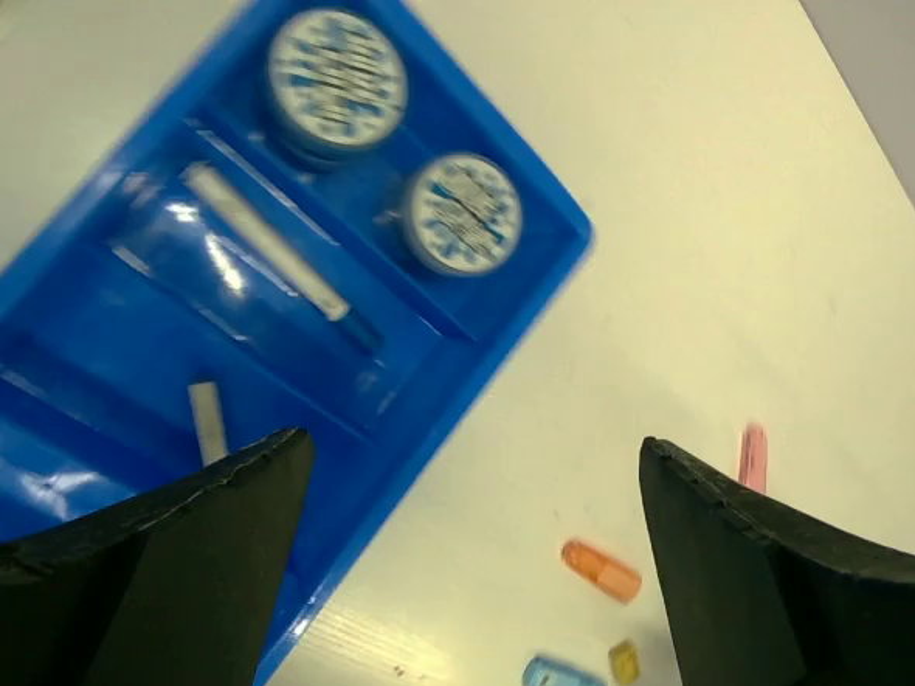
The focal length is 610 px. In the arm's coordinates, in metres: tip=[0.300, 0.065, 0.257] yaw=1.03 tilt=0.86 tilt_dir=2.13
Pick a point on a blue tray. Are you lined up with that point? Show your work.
Blue tray: pixel (109, 329)
Going straight down, the gripper lands at: (301, 353)
Error right in the image ≈ -0.097 m
Error up in the image ≈ 0.018 m
Image right, in the arm's axes = (cos(yaw), sin(yaw)) = (cos(1.03), sin(1.03)) = (0.515, 0.857)
Image up, in the arm's axes = (-sin(yaw), cos(yaw)) = (-0.857, 0.515)
Move = error right × image right + error up × image up = -0.097 × (0.515, 0.857) + 0.018 × (-0.857, 0.515) = (-0.065, -0.074) m
Goal = tip + move = (0.300, 0.065) + (-0.065, -0.074) = (0.235, -0.009) m
Length of the move = √((-0.065)² + (-0.074)²) = 0.098 m
Lined up (within 0.02 m)? 0.098 ≥ 0.02, so no
